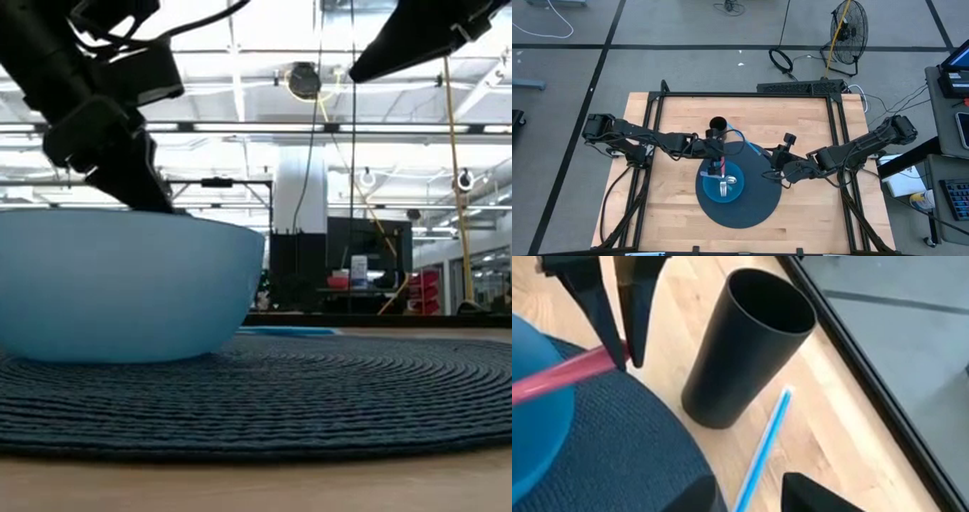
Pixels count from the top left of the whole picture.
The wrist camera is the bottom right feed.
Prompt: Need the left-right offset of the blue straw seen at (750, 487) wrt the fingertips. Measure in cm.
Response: Right by 2.8 cm.

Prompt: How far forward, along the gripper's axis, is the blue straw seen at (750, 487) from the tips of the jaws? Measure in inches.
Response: 9.2 in.

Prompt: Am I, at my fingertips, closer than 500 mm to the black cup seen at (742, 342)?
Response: Yes.

